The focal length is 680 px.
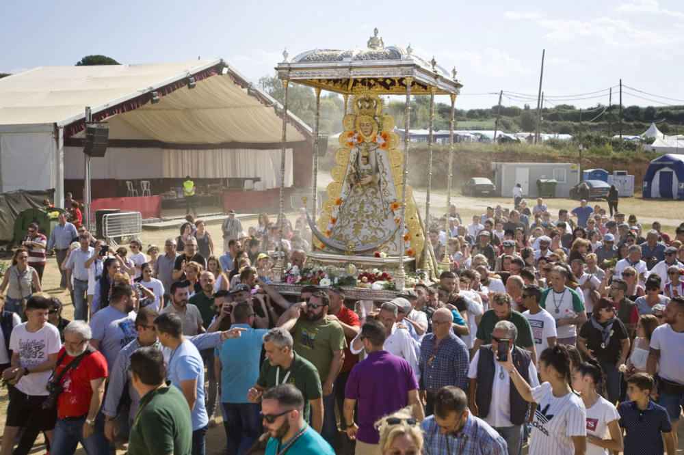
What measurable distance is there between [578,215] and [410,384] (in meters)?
12.7

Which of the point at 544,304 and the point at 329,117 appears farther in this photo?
the point at 329,117

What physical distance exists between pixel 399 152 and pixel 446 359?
5072 mm

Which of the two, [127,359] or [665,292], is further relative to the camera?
[665,292]

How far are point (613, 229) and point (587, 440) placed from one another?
959 centimetres

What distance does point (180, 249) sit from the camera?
1181 centimetres

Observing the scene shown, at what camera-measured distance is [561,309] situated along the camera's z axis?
7.52 m

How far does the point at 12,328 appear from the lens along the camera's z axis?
20.3 feet

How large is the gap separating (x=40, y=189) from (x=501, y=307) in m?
17.1

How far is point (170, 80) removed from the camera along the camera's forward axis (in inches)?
862

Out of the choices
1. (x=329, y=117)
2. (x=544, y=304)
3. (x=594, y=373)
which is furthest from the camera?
(x=329, y=117)

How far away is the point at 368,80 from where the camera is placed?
1055 cm

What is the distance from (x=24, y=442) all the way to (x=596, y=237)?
9837 millimetres

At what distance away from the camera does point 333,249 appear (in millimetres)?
10062

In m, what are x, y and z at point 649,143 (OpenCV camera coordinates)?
(24.95, -6.85, 55.31)

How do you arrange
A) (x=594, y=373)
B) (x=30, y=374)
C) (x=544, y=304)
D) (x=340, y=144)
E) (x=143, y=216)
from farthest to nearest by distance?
(x=143, y=216) → (x=340, y=144) → (x=544, y=304) → (x=30, y=374) → (x=594, y=373)

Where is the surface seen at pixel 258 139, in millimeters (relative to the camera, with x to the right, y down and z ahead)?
(-3999, -4194, 32531)

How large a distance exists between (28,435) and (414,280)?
5.19m

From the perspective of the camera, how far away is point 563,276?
747 cm

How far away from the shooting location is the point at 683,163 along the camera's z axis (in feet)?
122

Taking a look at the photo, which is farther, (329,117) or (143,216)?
(329,117)

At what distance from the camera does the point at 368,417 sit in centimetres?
489

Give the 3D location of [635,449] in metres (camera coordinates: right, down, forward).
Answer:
(2.26, 1.70, 5.23)
